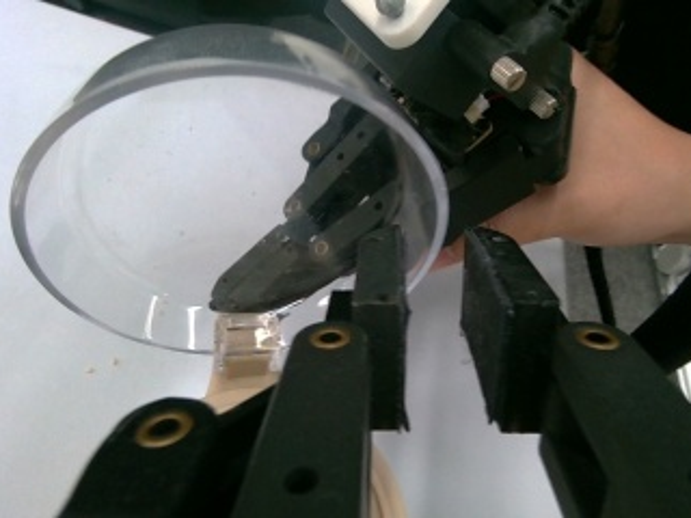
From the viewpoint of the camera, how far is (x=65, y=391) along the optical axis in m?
0.210

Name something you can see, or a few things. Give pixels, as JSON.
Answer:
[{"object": "clear hinge block", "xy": [245, 344]}]

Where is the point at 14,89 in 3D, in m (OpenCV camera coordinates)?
(-0.188, -0.097, 0.281)

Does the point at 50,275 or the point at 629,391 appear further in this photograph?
the point at 50,275

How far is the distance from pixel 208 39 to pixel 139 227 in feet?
0.143

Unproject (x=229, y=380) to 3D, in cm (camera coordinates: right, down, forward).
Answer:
(-2.9, 3.1, 12.0)

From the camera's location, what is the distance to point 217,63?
6.8 cm

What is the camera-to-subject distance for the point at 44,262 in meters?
0.089

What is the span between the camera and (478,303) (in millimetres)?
91

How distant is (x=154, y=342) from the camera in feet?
0.367

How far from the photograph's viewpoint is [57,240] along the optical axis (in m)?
0.090

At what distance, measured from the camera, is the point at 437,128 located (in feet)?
0.469

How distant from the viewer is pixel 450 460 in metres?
0.225

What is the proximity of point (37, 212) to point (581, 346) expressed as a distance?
0.092 m

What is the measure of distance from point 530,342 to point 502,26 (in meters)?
0.093

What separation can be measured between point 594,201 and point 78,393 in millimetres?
225

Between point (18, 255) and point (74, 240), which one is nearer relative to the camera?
point (74, 240)

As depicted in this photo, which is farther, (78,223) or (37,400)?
(37,400)
